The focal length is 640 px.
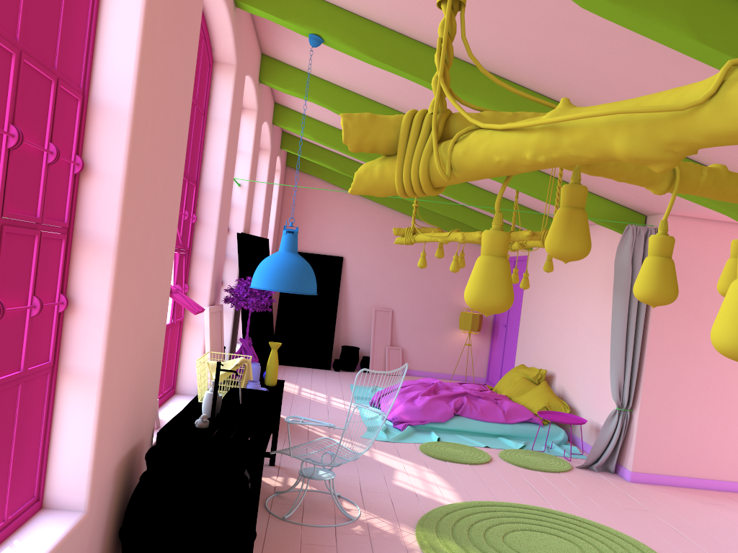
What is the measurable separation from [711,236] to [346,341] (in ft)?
24.0

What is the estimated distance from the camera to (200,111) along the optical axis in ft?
17.0

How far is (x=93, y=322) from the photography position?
2.80 metres

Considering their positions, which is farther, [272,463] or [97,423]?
[272,463]

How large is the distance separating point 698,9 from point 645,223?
4560 mm

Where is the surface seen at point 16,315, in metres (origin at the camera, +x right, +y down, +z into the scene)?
(-1.31, 0.12, 2.37)

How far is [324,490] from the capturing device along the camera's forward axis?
18.1 feet

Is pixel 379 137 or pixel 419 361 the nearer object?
pixel 379 137

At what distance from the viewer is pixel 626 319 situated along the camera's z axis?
6965 millimetres

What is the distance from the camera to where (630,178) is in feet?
5.01

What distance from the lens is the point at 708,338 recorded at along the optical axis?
22.8ft

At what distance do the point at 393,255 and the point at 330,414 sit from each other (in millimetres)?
4927

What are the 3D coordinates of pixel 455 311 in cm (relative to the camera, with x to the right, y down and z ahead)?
(175, 55, 1286)

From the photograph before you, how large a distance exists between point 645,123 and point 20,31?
2.08 meters

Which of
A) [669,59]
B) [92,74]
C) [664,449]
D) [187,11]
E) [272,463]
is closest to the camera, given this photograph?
[92,74]

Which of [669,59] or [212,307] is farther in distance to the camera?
[212,307]

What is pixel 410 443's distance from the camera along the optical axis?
745 centimetres

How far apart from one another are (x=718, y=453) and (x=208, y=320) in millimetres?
5653

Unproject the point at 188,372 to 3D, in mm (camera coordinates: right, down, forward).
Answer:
(-1524, 750, 5395)

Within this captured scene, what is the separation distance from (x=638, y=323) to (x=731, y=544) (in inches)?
93.3

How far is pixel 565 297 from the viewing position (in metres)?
9.33

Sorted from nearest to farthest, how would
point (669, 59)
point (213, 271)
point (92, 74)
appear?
point (92, 74) < point (669, 59) < point (213, 271)

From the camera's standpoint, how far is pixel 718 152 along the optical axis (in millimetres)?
4820
